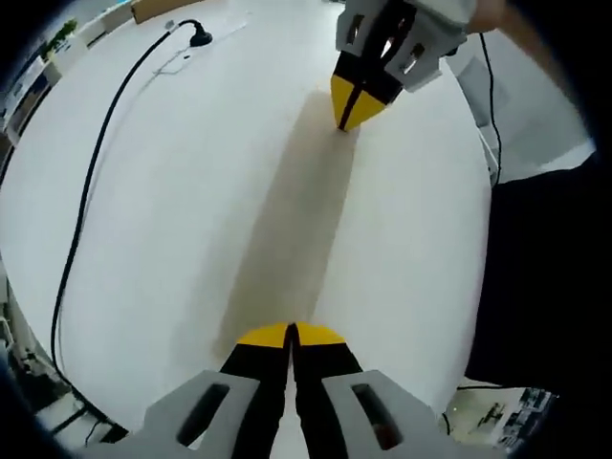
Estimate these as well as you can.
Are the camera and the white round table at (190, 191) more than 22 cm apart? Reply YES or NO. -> NO
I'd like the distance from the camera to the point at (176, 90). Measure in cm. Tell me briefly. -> About 15.8 cm.
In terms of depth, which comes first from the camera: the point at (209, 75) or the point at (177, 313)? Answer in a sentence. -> That's the point at (177, 313).
